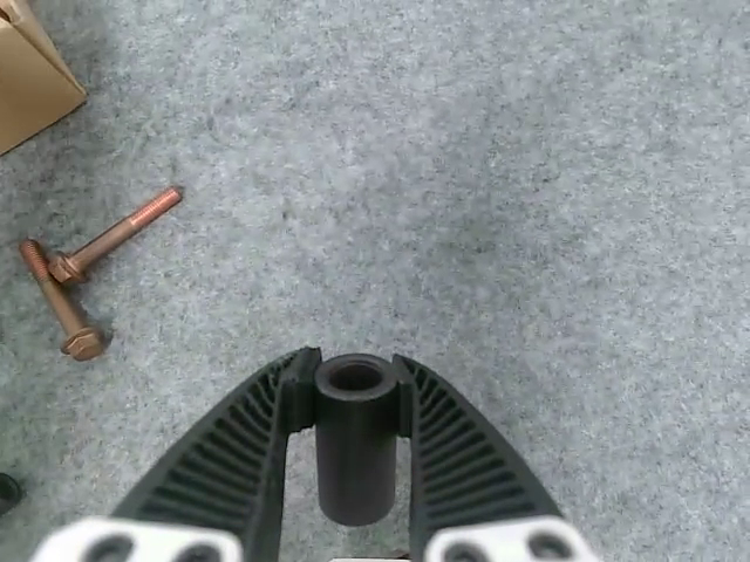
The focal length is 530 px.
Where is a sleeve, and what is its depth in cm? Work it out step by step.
Position in the image: (355, 458)
Endpoints: (358, 354), (358, 525)
Span in pixels = 525 - 354 = 171 px
Physical span ≈ 4.3 cm
Depth = focal length · physical span / span in pixels = 530 · 4.3 / 171 = 13.3 cm
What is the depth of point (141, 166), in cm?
30.0
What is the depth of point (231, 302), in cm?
28.2
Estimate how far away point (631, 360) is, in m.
0.274
